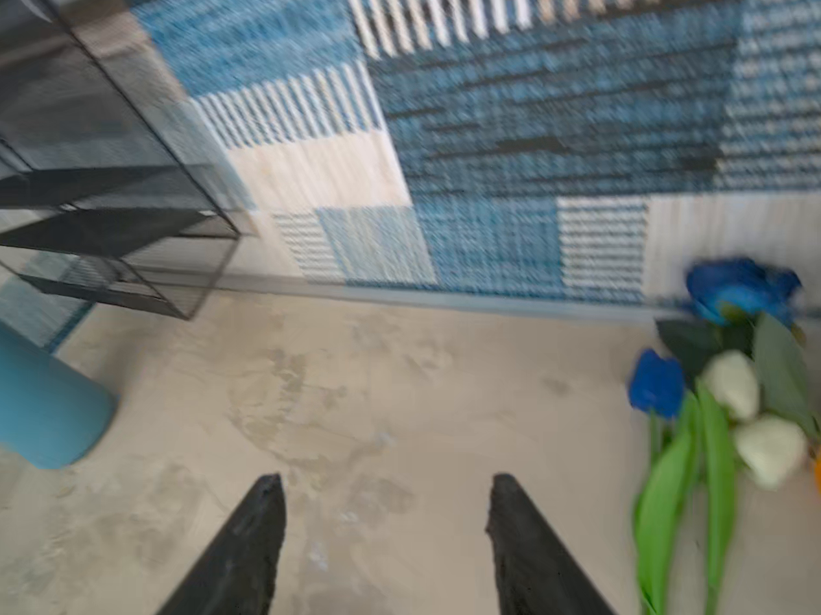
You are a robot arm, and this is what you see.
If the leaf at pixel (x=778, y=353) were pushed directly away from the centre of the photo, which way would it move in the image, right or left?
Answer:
right
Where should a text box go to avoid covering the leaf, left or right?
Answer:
left
